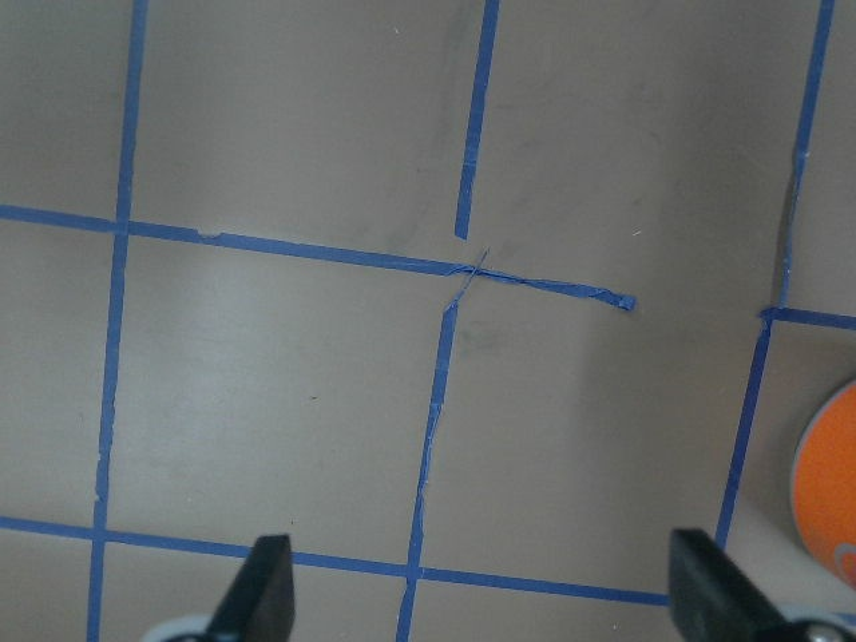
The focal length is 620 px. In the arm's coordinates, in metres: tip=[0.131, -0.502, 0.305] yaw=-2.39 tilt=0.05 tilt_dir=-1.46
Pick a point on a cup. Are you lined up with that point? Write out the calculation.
Cup: at (829, 486)
Where the gripper would land: (439, 372)
Gap right in the image ~ 0.267 m
Gap up in the image ~ -0.080 m
Image right, in the arm's axes = (cos(yaw), sin(yaw)) = (cos(-2.39), sin(-2.39)) = (-0.731, -0.683)
Image up, in the arm's axes = (-sin(yaw), cos(yaw)) = (0.683, -0.731)
Move = gap right * image right + gap up * image up = 0.267 * (-0.731, -0.683) + (-0.080) * (0.683, -0.731) = (-0.250, -0.124) m
Goal = tip + move = (0.131, -0.502) + (-0.250, -0.124) = (-0.119, -0.626) m
Distance to move = sqrt((-0.250)**2 + (-0.124)**2) = 0.279 m
Lined up (within 0.02 m)? 0.279 >= 0.02, so no
